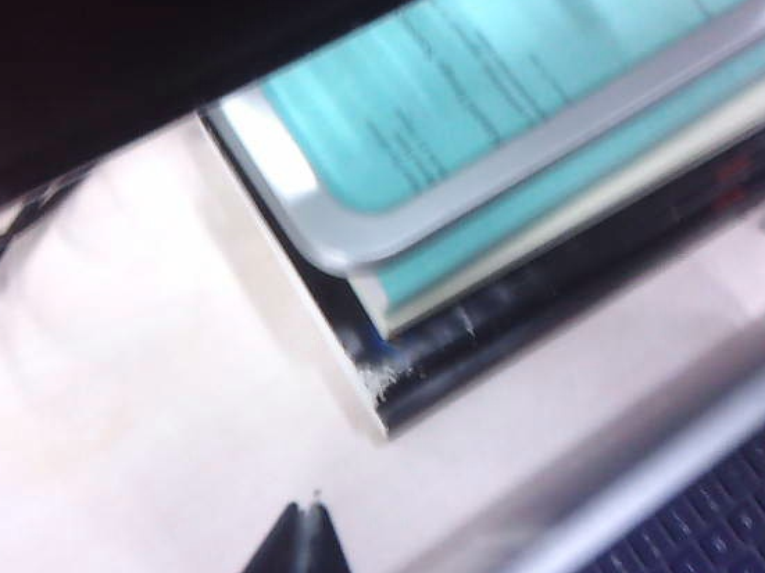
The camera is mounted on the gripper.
Question: How much higher or lower than the tool line is the black keyboard at <721, 547>, as seen by the wrist camera?
a: down by 181 millimetres
b: up by 181 millimetres
Answer: a

Question: Would the gripper have to move left or right to meet the black keyboard at <721, 547>?
a: right
b: left
Answer: a

Question: find the forward offset of the black keyboard at <721, 547> from the fingertips along the gripper's pointing direction
a: 138 millimetres
b: 68 millimetres
Answer: a

